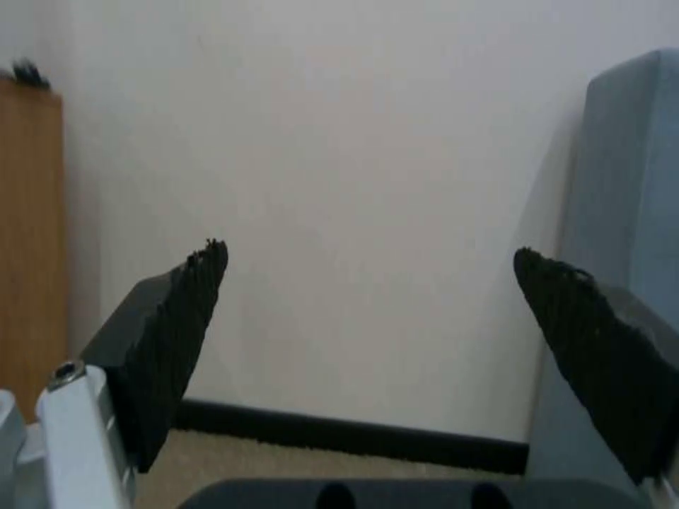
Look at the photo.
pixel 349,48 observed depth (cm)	60
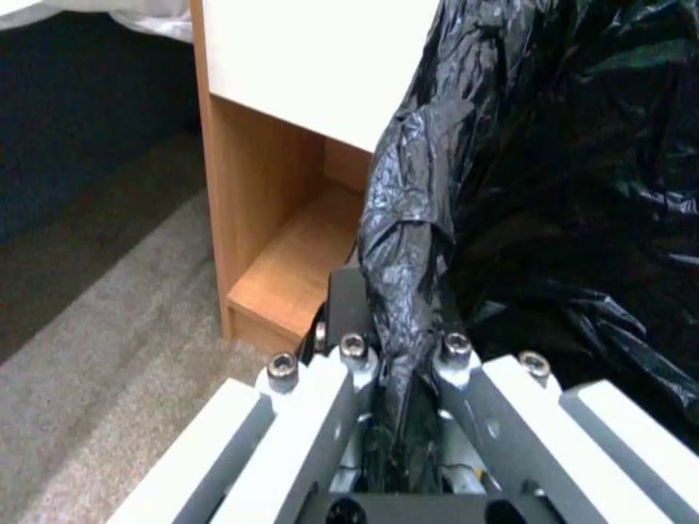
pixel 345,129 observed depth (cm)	27
